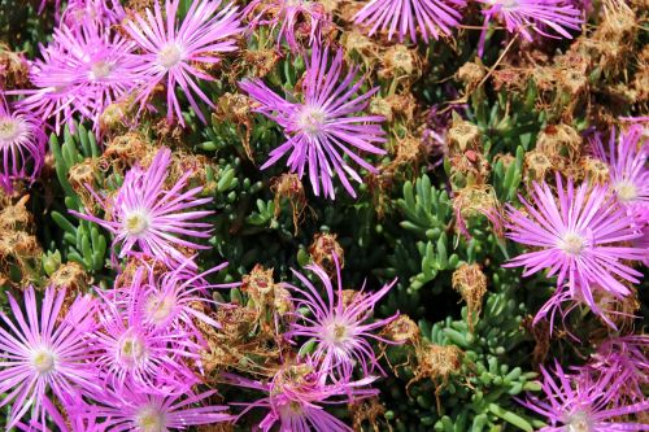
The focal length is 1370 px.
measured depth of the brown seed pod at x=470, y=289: 43 cm
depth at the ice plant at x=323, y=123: 44 cm
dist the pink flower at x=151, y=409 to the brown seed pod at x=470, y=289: 10 cm
